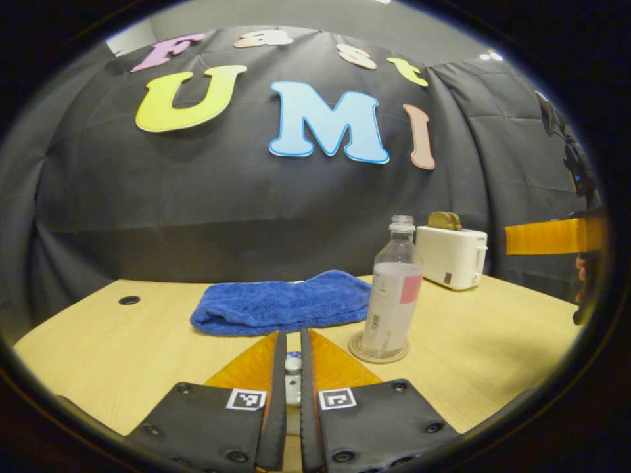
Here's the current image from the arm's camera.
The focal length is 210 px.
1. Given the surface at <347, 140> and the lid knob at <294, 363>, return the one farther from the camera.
The surface at <347, 140>, by depth.
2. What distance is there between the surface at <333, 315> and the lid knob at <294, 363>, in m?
0.285 m or so.
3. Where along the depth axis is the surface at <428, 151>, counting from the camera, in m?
It's 0.668 m away.
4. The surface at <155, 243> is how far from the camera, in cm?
Estimated at 46.2 cm.
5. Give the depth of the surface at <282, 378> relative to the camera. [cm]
The camera is 6.9 cm from the surface at <282, 378>.
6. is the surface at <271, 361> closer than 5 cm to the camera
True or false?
False
